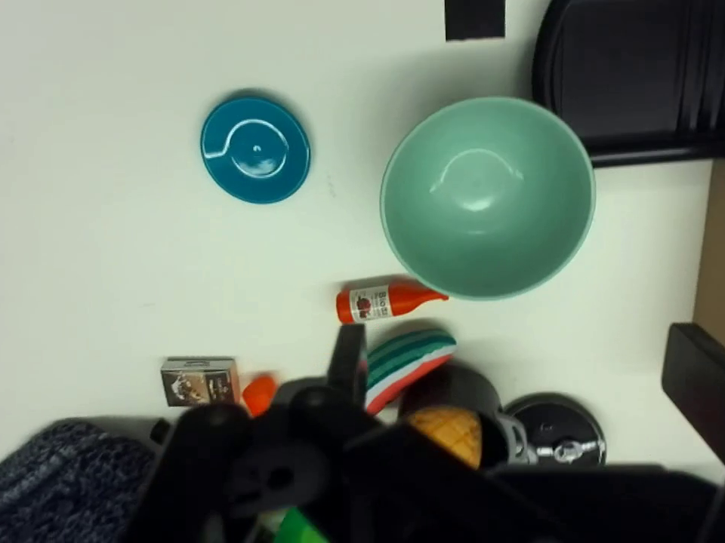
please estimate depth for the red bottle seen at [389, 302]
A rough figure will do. Somewhere near 0.53 meters.
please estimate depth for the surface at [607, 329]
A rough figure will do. Somewhere near 0.55 meters.
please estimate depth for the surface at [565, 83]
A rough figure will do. Somewhere near 0.46 meters.
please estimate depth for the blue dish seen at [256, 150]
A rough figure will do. Somewhere near 0.50 meters.
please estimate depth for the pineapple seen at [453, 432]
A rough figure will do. Somewhere near 0.52 meters.
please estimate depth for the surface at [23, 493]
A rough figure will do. Somewhere near 0.65 meters.
